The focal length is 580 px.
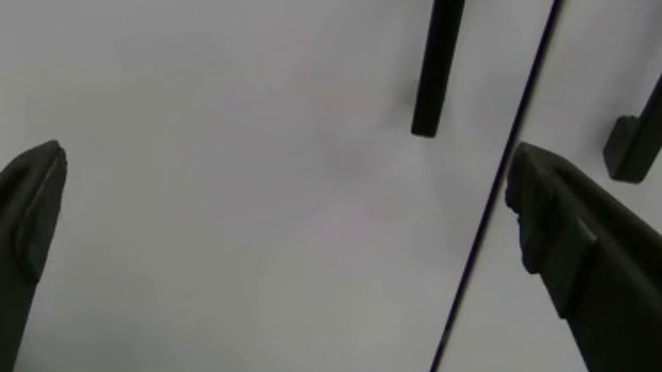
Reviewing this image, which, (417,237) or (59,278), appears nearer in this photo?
(417,237)

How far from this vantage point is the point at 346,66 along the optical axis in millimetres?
274

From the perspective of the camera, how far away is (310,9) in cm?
26.1

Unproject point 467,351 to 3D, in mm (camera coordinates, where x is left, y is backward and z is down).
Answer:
(-78, -356, 96)

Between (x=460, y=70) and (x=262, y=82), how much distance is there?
3.67 inches

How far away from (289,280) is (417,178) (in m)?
0.115

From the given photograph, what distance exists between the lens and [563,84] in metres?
0.256

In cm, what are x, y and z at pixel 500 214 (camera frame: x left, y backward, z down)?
(-8.1, -29.7, 1.4)

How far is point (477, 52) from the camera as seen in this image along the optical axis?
256 millimetres

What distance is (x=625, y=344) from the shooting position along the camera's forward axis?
3.61 inches

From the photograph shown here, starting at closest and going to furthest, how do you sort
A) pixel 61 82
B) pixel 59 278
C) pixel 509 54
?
1. pixel 509 54
2. pixel 61 82
3. pixel 59 278

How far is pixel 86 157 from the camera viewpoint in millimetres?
350

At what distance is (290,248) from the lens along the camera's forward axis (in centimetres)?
35.1

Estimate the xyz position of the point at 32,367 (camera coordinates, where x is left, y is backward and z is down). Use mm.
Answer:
(298, -553, 183)

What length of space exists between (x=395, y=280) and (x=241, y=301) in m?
0.113

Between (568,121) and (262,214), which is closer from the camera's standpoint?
(568,121)

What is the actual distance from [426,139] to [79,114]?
199 mm

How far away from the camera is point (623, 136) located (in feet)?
0.816

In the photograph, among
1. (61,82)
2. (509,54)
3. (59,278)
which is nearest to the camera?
(509,54)

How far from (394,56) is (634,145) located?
10.0 centimetres

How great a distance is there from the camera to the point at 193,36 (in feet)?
0.924

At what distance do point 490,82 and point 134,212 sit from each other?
0.761 ft

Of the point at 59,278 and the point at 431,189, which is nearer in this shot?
the point at 431,189
